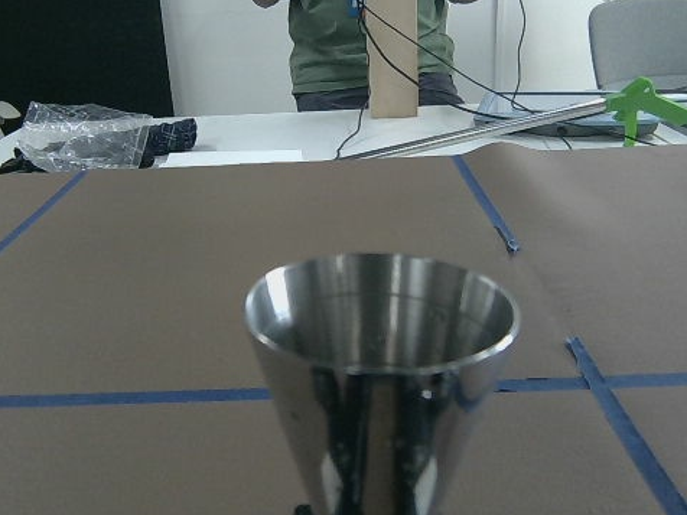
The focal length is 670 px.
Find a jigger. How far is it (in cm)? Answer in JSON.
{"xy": [383, 348], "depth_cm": 17.6}
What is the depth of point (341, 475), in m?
0.14
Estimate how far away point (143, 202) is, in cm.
63.1
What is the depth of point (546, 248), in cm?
49.0
